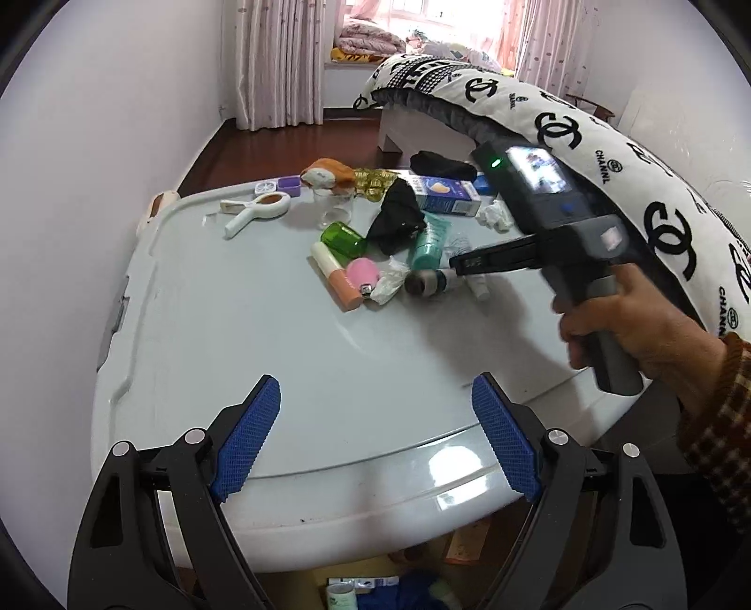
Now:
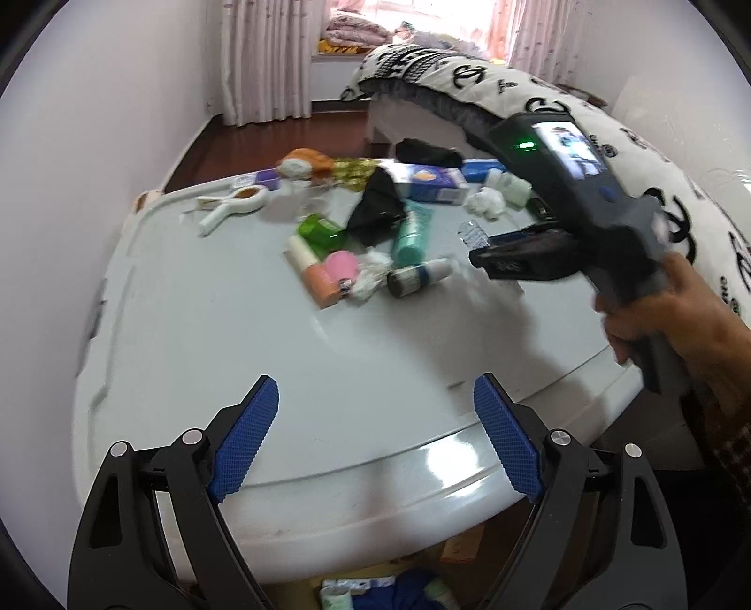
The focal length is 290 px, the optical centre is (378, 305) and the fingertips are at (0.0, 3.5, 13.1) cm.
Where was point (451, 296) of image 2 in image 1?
[466, 303]
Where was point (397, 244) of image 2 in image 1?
[414, 253]
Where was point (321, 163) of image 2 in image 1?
[344, 174]
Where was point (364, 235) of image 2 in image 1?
[384, 244]
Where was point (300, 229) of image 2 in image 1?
[323, 236]
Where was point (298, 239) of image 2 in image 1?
[322, 246]
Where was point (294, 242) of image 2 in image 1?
[317, 248]
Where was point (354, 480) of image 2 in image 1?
[354, 476]
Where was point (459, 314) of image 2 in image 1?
[474, 319]
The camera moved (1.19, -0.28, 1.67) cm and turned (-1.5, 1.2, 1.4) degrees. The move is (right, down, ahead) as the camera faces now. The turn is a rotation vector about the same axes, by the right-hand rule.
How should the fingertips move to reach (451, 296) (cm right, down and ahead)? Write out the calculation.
Same point in image 1: (466, 303)
Lens distortion: small
With the camera's turn undone = (466, 303) rotated by (1.5, -1.2, -1.4) degrees = (459, 293)
Parallax in x = 459 − 451 = 8 px, too small to triangulate
Estimated depth ≈ 26.1 cm
Right of the camera ≈ 6.8 cm
Down from the camera ≈ -0.8 cm
From the fingertips = (right, down, depth) − fingertips = (6.8, -0.8, 26.1) − (0.0, 3.5, 13.1) = (6.8, -4.3, 13.0) cm
Would closing now pinch that exact spot? no
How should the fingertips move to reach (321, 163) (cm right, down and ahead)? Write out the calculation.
Same point in image 1: (344, 174)
Lens distortion: too large to triangulate
Estimated depth ≈ 27.0 cm
Right of the camera ≈ -5.8 cm
Down from the camera ≈ -14.6 cm
From the fingertips = (right, down, depth) − fingertips = (-5.8, -14.6, 27.0) − (0.0, 3.5, 13.1) = (-5.8, -18.1, 13.9) cm
Would closing now pinch that exact spot? no
